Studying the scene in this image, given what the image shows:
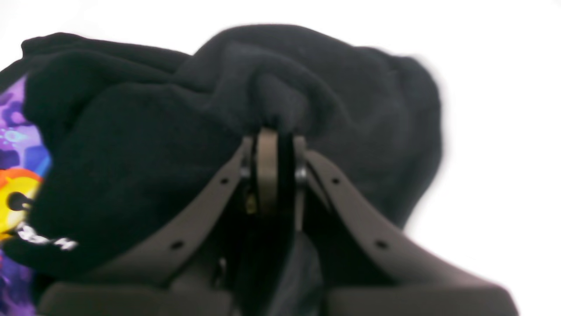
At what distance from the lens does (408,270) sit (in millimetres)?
50

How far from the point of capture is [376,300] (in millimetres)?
38

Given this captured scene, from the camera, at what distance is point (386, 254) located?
0.054 m

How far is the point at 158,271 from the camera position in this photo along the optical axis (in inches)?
1.95

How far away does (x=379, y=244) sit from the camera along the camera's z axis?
0.192ft

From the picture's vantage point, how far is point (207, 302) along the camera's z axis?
4.1 centimetres

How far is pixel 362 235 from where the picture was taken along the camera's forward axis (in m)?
0.060
